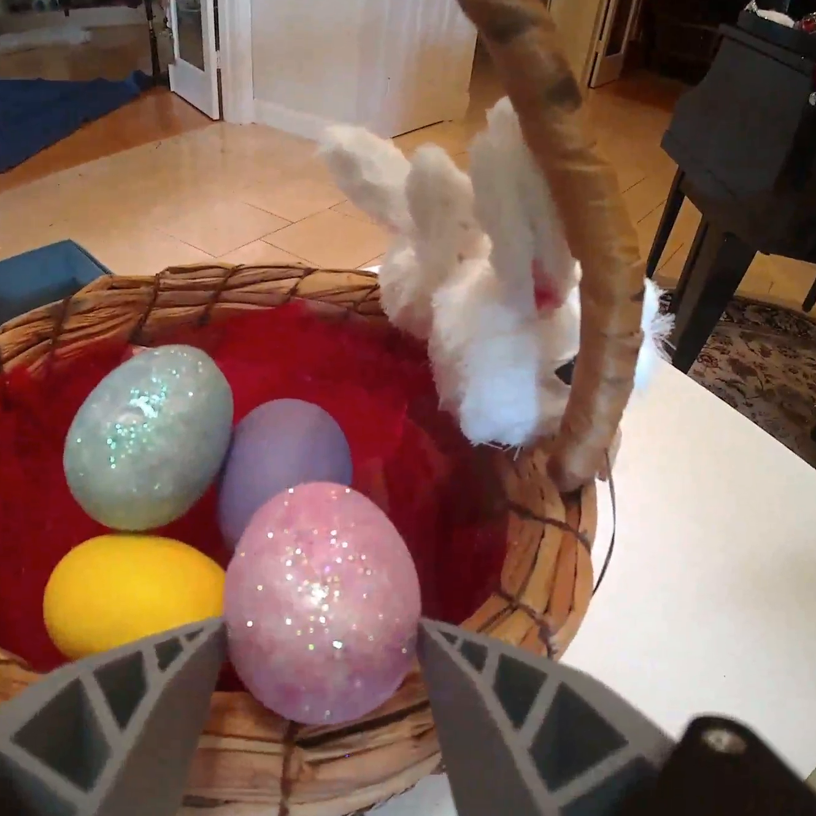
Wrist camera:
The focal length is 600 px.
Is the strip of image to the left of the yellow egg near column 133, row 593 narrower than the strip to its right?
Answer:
Yes.
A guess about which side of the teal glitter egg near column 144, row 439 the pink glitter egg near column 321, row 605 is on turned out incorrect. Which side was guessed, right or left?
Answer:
Left.
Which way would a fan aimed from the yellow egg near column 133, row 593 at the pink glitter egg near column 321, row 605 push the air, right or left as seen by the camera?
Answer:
Right.
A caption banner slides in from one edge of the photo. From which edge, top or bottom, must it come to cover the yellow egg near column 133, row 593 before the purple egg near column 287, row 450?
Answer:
Bottom.
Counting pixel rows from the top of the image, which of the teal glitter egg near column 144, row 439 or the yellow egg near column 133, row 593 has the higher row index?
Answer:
The yellow egg.
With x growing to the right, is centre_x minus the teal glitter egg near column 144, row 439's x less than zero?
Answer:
No.
